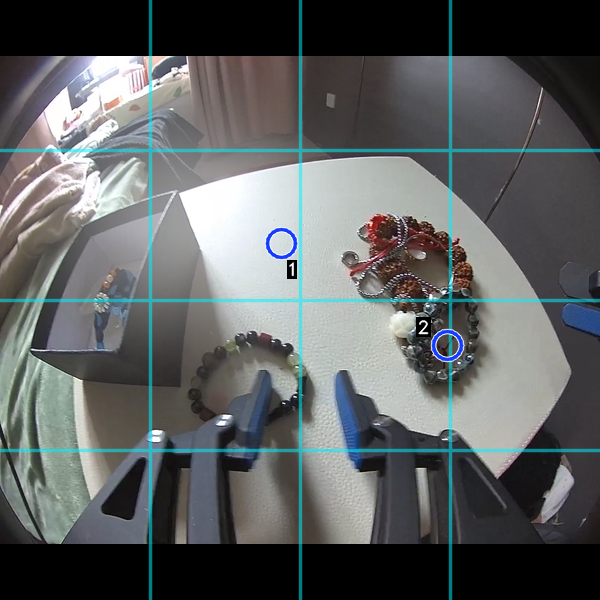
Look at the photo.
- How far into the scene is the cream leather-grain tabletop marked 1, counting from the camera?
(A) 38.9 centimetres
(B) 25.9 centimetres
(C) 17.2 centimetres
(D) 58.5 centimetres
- C
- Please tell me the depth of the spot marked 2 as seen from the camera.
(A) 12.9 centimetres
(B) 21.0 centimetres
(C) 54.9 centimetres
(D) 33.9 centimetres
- A
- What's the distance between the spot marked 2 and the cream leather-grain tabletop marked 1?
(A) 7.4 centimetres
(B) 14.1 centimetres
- B
